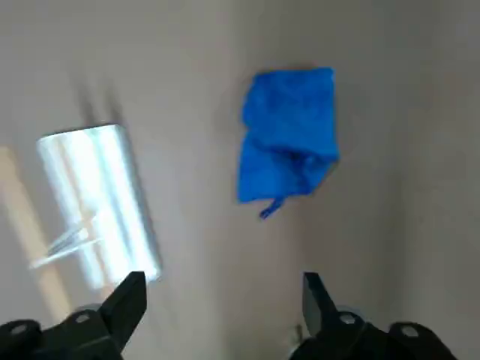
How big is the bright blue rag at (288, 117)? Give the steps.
Actual size ≈ 16.7 cm
Opposite edges: (288, 70), (288, 196)
Size in pixels = 196 - 70 = 126 px
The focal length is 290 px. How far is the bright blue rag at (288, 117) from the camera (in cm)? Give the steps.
Distance from the camera = focal length × actual size / size in pixels = 290 × 16.7 / 126 = 38.4 cm
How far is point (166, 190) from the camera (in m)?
0.407
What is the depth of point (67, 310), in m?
0.453
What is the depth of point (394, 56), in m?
0.369
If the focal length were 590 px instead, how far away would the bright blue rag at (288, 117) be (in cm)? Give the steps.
Distance from the camera = focal length × actual size / size in pixels = 590 × 16.7 / 126 = 78.2 cm
